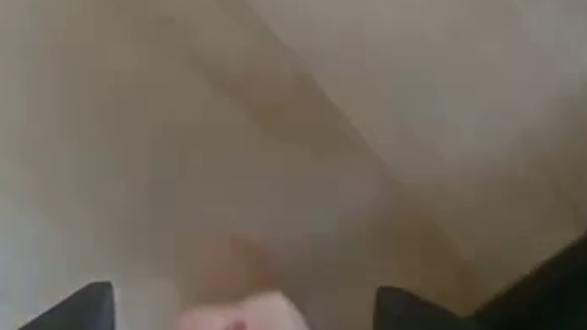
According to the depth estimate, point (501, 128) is 11.7 centimetres from the camera.
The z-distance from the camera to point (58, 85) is 9.5 centimetres.
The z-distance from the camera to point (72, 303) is 8.4 centimetres.
